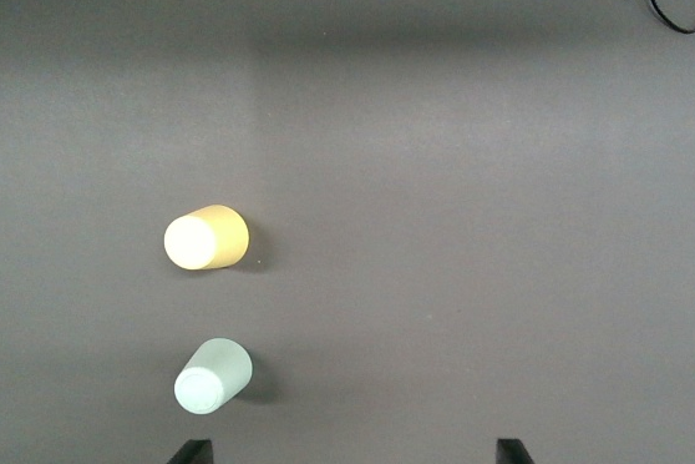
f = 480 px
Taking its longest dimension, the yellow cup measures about 10.0 cm.
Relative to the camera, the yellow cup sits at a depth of 50.8 cm.
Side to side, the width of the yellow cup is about 6.5 cm.
